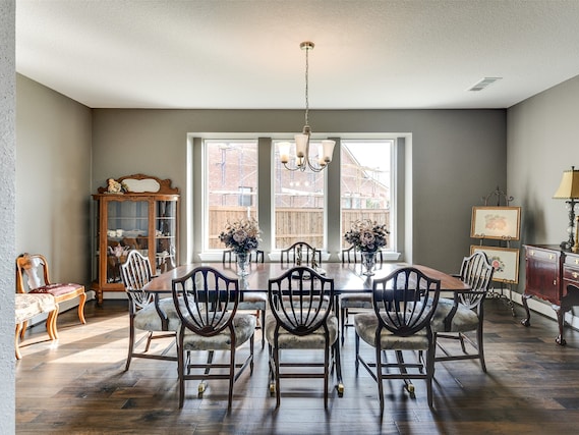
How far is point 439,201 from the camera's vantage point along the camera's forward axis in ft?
18.0

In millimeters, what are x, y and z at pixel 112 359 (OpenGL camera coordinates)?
(-1517, -1214, -3391)

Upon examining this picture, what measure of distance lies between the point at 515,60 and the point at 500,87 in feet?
2.83

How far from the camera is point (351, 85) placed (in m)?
4.37

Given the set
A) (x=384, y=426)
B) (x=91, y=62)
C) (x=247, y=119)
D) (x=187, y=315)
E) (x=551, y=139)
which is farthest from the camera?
(x=247, y=119)

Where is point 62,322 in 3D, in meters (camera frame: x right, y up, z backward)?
(-2.53, -1.17, -4.43)

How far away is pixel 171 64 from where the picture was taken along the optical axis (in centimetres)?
380

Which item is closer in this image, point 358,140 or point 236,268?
point 236,268

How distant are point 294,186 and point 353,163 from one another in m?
0.95

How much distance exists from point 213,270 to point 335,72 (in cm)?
252

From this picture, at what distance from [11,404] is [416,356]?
10.0ft

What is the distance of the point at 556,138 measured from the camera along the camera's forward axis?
14.5ft

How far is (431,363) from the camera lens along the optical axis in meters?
2.58

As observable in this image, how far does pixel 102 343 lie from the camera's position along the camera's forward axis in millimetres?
3759

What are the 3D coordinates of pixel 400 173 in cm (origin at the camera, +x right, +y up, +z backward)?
(166, 65, -578)

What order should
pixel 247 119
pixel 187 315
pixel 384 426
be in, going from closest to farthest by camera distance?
1. pixel 384 426
2. pixel 187 315
3. pixel 247 119

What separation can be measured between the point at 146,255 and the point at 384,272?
10.3 feet

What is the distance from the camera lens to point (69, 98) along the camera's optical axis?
5013mm

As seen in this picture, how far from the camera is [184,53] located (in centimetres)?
352

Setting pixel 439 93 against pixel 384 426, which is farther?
pixel 439 93

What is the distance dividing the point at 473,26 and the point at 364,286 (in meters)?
2.16

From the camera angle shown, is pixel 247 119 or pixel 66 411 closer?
pixel 66 411

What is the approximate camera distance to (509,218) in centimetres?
483
